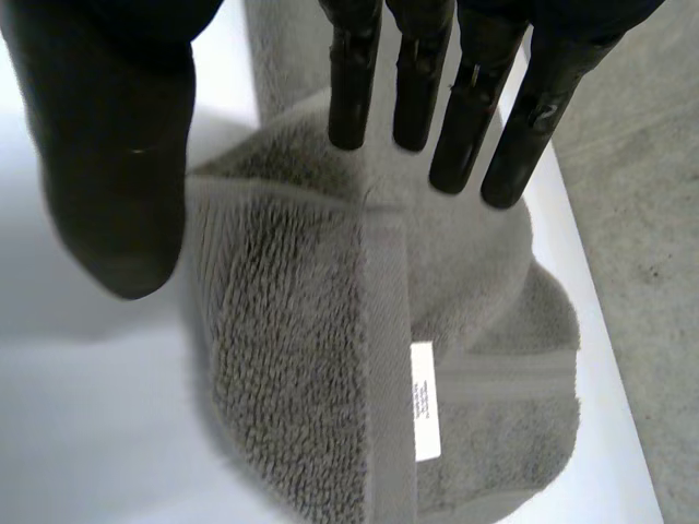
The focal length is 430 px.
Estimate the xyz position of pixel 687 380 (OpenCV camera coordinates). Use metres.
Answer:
(0.449, 0.160, 0.559)

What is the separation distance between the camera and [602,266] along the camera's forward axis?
0.630 meters

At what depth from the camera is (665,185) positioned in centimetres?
58.3

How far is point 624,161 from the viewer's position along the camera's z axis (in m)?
0.618

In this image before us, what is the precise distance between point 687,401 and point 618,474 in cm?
15.9

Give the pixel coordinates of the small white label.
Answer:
[425, 401]

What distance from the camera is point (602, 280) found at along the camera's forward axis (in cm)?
62.9

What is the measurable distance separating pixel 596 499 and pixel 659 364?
25.6 cm

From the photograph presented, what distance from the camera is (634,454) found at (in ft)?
1.824

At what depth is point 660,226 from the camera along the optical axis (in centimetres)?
58.6

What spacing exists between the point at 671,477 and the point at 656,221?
1.129 ft

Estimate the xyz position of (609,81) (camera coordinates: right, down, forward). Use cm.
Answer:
(39.4, -26.4, 63.5)

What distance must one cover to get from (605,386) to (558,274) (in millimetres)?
164

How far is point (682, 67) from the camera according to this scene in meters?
0.577

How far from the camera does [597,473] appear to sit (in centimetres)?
44.7
